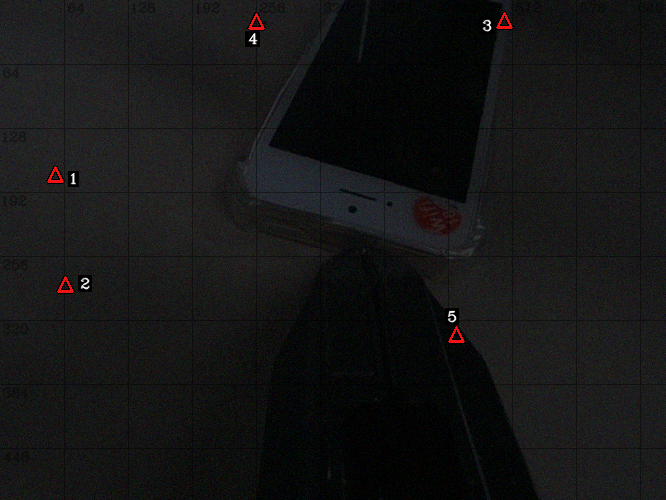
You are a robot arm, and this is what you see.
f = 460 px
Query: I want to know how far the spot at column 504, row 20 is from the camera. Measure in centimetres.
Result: 15.3 centimeters
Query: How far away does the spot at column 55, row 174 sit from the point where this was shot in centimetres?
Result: 11.1 centimeters
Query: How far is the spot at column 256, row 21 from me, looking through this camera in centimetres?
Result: 15.0 centimeters
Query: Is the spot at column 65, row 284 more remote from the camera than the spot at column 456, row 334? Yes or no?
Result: yes
